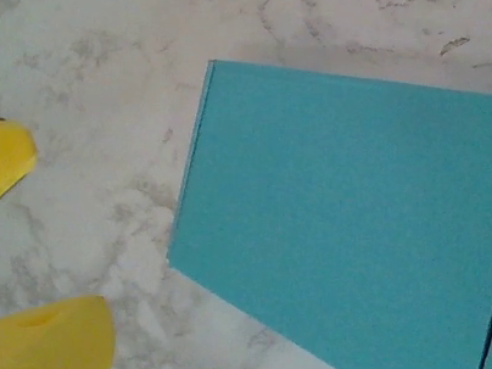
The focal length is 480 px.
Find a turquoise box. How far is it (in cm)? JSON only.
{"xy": [365, 213], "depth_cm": 20.9}
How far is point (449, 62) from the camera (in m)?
0.228
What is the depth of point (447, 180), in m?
0.189
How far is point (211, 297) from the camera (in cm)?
30.9
